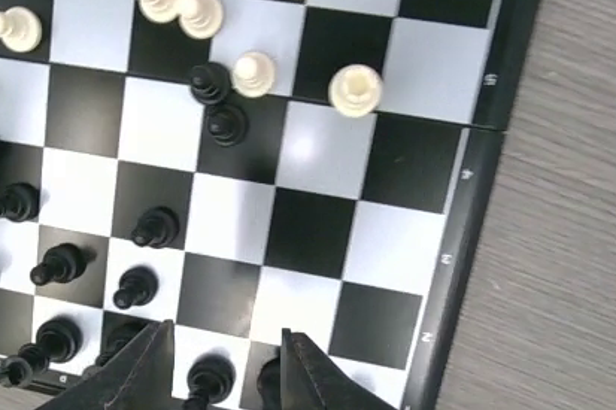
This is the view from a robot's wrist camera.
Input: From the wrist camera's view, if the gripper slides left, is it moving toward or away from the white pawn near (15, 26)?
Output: toward
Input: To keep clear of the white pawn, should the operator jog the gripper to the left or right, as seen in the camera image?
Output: right
